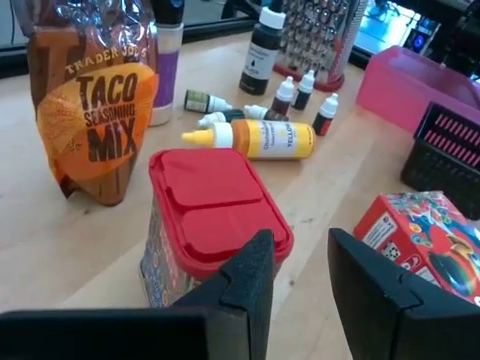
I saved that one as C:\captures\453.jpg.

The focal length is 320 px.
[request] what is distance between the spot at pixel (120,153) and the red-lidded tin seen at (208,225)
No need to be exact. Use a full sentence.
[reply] As the crow flies, the spot at pixel (120,153) to the red-lidded tin seen at (208,225) is 0.11 meters.
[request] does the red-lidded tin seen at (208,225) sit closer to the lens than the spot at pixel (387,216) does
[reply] Yes
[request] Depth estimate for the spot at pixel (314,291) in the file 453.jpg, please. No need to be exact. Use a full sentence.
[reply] Relative to the camera, the spot at pixel (314,291) in the file 453.jpg sits at a depth of 0.20 meters.
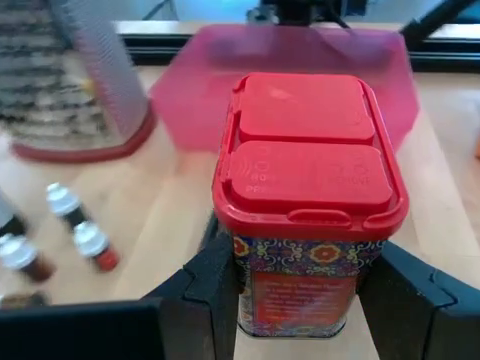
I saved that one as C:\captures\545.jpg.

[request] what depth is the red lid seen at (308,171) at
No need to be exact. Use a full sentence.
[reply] The red lid seen at (308,171) appears at a camera distance of 0.07 meters.
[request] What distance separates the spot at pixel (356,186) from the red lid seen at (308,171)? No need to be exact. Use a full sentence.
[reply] The estimated distance from the red lid seen at (308,171) to the spot at pixel (356,186) is 0.01 meters.
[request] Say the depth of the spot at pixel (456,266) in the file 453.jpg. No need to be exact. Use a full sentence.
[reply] The depth of the spot at pixel (456,266) in the file 453.jpg is 0.19 meters.
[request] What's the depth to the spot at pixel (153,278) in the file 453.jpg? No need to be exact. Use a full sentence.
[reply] The camera is separated from the spot at pixel (153,278) in the file 453.jpg by 0.16 meters.
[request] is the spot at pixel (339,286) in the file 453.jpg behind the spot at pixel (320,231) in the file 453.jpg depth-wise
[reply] No
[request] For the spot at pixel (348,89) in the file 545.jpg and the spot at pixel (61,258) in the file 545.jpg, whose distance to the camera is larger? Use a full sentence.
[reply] Between the spot at pixel (348,89) in the file 545.jpg and the spot at pixel (61,258) in the file 545.jpg, the one lying at greater depth is the spot at pixel (61,258) in the file 545.jpg.
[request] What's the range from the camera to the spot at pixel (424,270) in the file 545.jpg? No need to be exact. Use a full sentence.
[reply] From where the picture was taken, the spot at pixel (424,270) in the file 545.jpg is about 0.07 meters away.
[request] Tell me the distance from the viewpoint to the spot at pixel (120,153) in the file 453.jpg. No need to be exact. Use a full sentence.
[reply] As far as I can tell, the spot at pixel (120,153) in the file 453.jpg is 0.20 meters from the camera.
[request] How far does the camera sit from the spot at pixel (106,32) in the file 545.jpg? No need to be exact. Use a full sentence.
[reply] The depth of the spot at pixel (106,32) in the file 545.jpg is 0.32 meters.
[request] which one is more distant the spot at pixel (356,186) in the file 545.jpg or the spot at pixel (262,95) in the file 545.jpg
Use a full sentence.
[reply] Comparing the spot at pixel (356,186) in the file 545.jpg with the spot at pixel (262,95) in the file 545.jpg, the object at greater depth is the spot at pixel (262,95) in the file 545.jpg.
